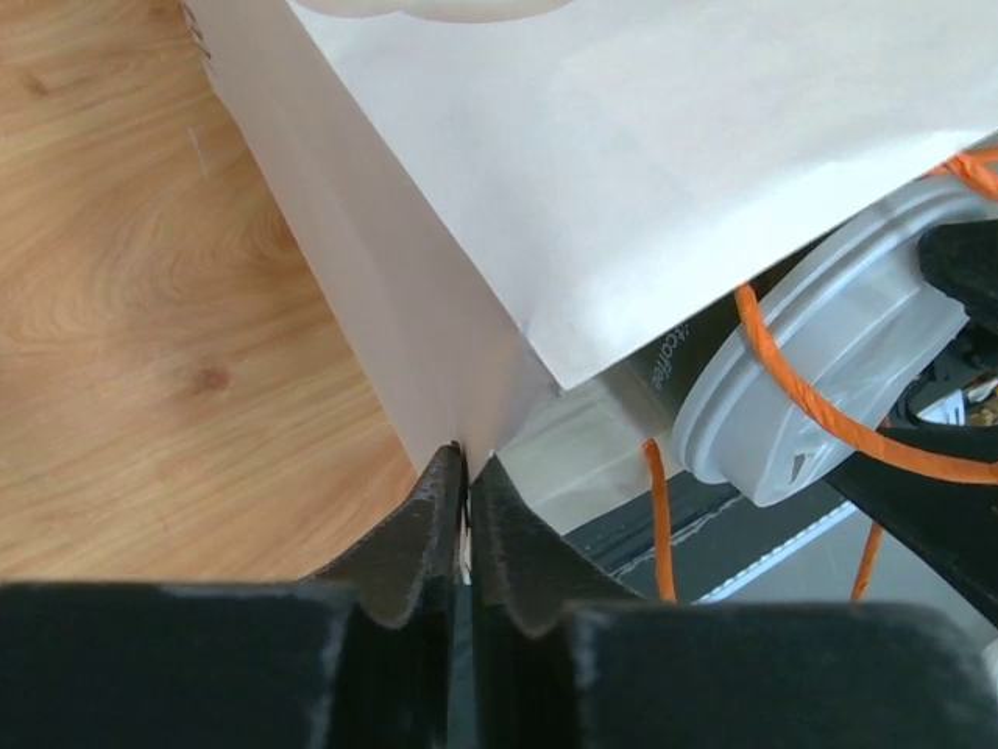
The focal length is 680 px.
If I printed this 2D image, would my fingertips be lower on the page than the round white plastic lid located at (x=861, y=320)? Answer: yes
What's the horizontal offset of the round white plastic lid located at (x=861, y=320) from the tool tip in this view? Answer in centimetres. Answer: right by 8.0 cm
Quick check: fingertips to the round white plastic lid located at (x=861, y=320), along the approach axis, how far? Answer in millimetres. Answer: 14 mm
